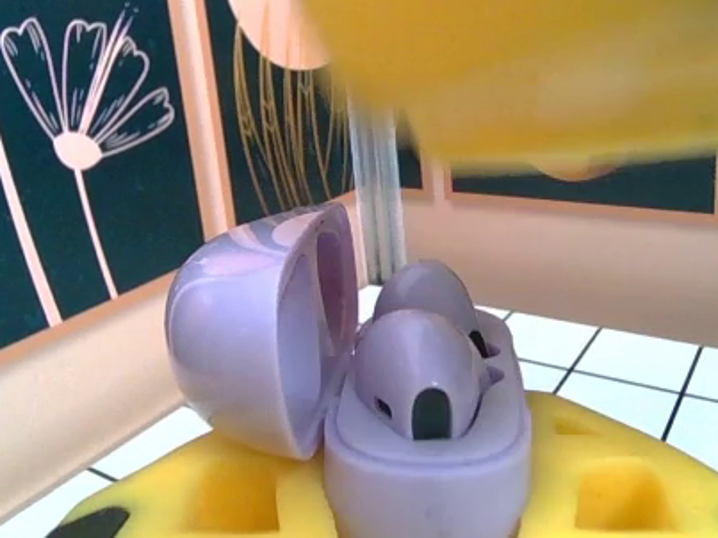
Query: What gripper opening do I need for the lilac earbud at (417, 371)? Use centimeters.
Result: 1.3 cm
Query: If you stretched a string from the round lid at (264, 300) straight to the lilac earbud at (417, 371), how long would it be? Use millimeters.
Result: 15 mm
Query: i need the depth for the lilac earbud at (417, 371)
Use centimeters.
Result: 6.3 cm
